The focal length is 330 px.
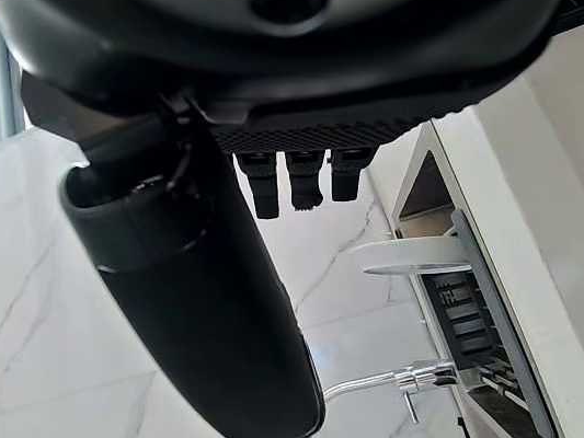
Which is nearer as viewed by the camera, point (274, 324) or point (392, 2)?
point (392, 2)

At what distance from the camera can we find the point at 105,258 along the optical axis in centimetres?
6.0

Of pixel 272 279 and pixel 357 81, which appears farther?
pixel 272 279

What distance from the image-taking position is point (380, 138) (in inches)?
3.13

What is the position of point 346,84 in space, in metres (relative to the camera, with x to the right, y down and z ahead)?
(0.008, -0.021, 0.055)

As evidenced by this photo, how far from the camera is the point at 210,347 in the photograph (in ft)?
0.233

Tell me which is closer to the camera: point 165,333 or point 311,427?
point 165,333

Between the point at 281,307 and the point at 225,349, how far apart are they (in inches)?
0.67

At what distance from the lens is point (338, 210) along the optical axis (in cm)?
76.5

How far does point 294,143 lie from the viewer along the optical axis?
0.263 ft

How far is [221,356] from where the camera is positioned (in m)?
0.073

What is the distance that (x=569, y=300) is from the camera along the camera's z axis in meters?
0.228

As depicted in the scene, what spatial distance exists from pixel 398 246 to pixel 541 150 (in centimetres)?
19.9

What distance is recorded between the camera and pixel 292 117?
62 millimetres

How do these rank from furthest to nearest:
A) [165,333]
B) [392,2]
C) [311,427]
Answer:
[311,427] → [165,333] → [392,2]

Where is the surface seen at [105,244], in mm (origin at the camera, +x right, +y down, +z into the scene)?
(-34, 5, 59)

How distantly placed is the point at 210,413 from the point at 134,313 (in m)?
0.034

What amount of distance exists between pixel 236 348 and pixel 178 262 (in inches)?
1.01

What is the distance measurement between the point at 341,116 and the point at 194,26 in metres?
0.029

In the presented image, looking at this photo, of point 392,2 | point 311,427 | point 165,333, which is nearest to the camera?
point 392,2

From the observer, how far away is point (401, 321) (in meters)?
0.675

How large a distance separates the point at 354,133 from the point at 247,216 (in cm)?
3.0

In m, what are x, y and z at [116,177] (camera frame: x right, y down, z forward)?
(-0.032, -0.007, 0.059)
